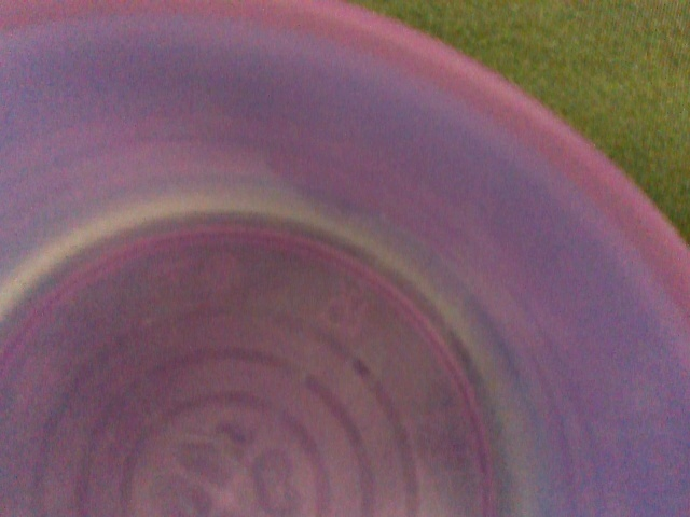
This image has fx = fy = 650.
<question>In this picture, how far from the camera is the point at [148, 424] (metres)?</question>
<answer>0.108 m</answer>
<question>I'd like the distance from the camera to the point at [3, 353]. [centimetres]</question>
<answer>10.8 cm</answer>
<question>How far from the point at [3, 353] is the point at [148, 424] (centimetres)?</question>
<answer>2.6 cm</answer>
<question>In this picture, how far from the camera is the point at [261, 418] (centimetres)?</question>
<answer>10.7 cm</answer>
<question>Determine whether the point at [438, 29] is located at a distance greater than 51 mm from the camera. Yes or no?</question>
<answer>yes</answer>
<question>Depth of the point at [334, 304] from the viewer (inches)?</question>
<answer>4.2 in</answer>
